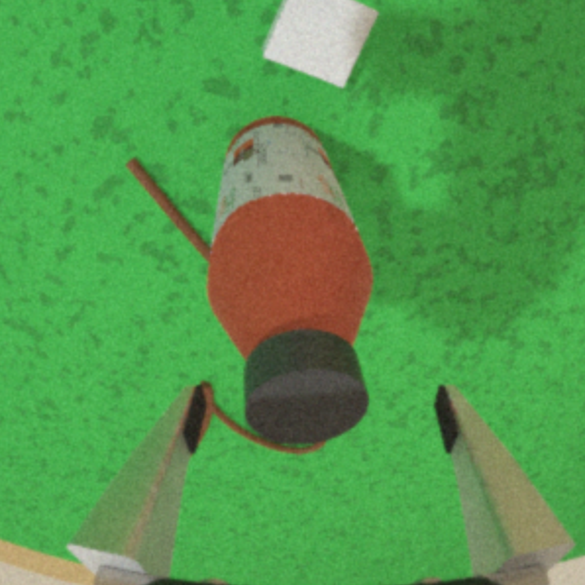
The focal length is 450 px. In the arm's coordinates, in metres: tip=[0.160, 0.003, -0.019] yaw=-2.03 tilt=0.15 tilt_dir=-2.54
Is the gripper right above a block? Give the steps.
Block: pixel (319, 32)
Where the gripper would land: (318, 387)
Gap right in the image: about 0.013 m
Gap up in the image: about 0.084 m
Image right, in the arm's axes = (cos(yaw), sin(yaw)) = (cos(-2.03), sin(-2.03)) = (-0.443, -0.896)
Image up, in the arm's axes = (-sin(yaw), cos(yaw)) = (0.896, -0.443)
Move = gap right * image right + gap up * image up = 0.013 * (-0.443, -0.896) + 0.084 * (0.896, -0.443) = (0.070, -0.049) m
New position = tip + move = (0.160, 0.003) + (0.070, -0.049) = (0.230, -0.046) m
Length of the move = sqrt(0.070^2 + (-0.049)^2) = 0.085 m
Lined up (within 0.02 m)? 0.085 >= 0.02, so no
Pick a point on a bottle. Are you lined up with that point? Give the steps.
Bottle: pixel (289, 283)
Where the gripper would land: (318, 387)
Gap right in the image: about -0.006 m
Gap up in the image: about 0.030 m
Image right, in the arm's axes = (cos(yaw), sin(yaw)) = (cos(-2.03), sin(-2.03)) = (-0.443, -0.896)
Image up, in the arm's axes = (-sin(yaw), cos(yaw)) = (0.896, -0.443)
Move = gap right * image right + gap up * image up = -0.006 * (-0.443, -0.896) + 0.030 * (0.896, -0.443) = (0.030, -0.008) m
New position = tip + move = (0.160, 0.003) + (0.030, -0.008) = (0.190, -0.005) m
Length of the move = sqrt(0.030^2 + (-0.008)^2) = 0.031 m
Lined up (within 0.02 m)? 0.031 >= 0.02, so no
